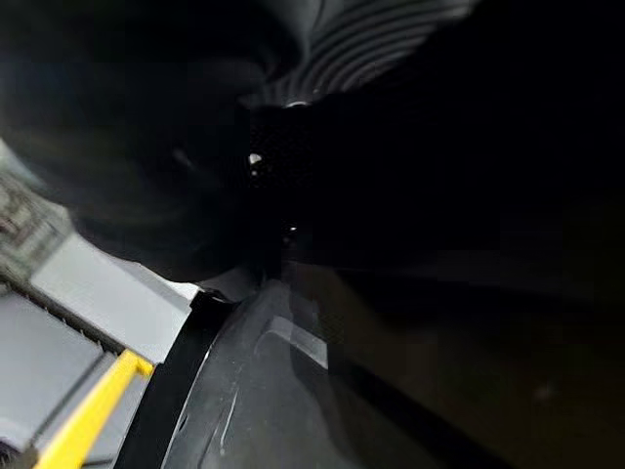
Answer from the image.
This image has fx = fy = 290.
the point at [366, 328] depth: 8.1 centimeters
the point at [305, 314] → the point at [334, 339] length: 1.3 centimeters
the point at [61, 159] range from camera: 4.8 centimeters
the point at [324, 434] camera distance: 10.0 centimeters
